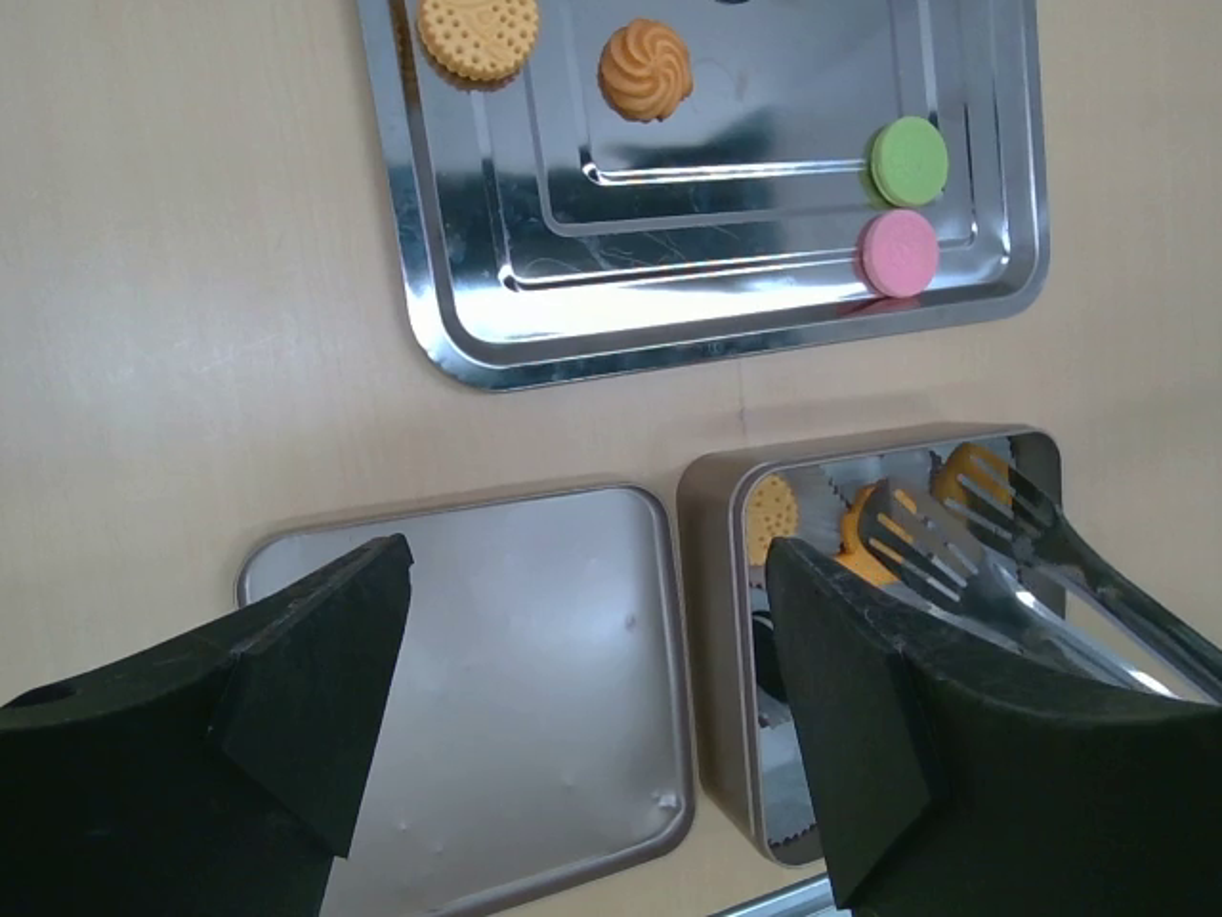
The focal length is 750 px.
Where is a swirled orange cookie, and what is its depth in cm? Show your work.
Position in the image: (646, 62)
Edge pixels: (600, 70), (690, 70)
Apparent span = 690 - 600 = 90 px
Physical span ≈ 4.0 cm
Depth = focal length · physical span / apparent span = 750 · 4.0 / 90 = 33.3 cm
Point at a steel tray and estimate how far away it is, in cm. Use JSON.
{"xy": [579, 243], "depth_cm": 33.1}
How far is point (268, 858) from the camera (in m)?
0.09
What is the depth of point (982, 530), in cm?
36.3
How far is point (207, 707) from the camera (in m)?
0.08
